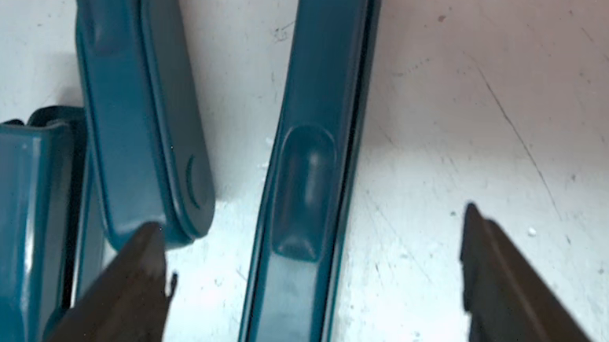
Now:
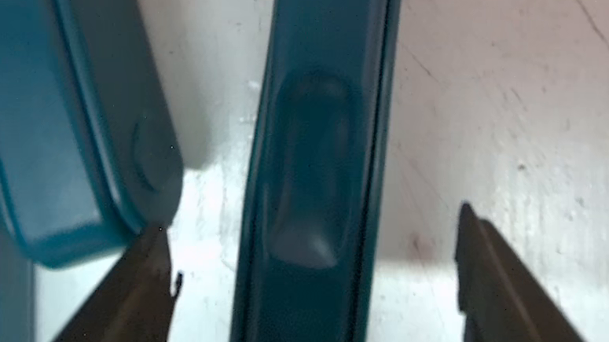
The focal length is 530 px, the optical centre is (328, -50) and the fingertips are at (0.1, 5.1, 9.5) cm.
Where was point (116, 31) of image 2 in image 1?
[181, 97]
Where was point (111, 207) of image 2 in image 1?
[173, 213]
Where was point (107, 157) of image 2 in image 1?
[173, 179]
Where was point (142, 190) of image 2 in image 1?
[192, 205]
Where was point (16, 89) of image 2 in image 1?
[119, 130]
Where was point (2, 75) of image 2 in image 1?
[111, 120]
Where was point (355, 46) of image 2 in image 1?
[335, 116]
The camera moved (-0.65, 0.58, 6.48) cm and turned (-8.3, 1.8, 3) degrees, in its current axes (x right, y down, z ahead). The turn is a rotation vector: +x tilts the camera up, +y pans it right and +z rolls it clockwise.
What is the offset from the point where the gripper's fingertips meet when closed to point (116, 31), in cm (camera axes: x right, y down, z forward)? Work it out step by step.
Match in image 1: (181, 97)
Lens distortion: small
Corrected for the turn = (181, 97) rotated by (8.3, -1.8, -3) degrees = (173, 26)
Shift in x = 173 - 116 = 57 px
Pixels from centre = 173 - 328 = -155 px
Depth = (focal length * move right - pixels from centre * move ahead) / shift = (530 * (-0.65) - (-155) * 6.48) / 57 = (-344.5 - (-1004.4)) / 57 = 659.9 / 57 = 11.6 cm
Right of the camera ~ -4.6 cm
Down from the camera ~ 1.6 cm
From the fingertips = (right, down, depth) - fingertips = (-4.6, 1.6, 11.6) - (0.1, 5.1, 9.5) = (-4.7, -3.5, 2.1) cm
Between the fingers? no
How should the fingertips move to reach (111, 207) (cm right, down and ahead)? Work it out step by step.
Match in image 1: (173, 213)
Lens distortion: small, but non-square pixels can throw off triangulation
Estimated depth ~ 10.9 cm
Right of the camera ~ -4.5 cm
Down from the camera ~ 4.9 cm
From the fingertips = (right, down, depth) - fingertips = (-4.5, 4.9, 10.9) - (0.1, 5.1, 9.5) = (-4.6, -0.2, 1.4) cm
Between the fingers? maybe
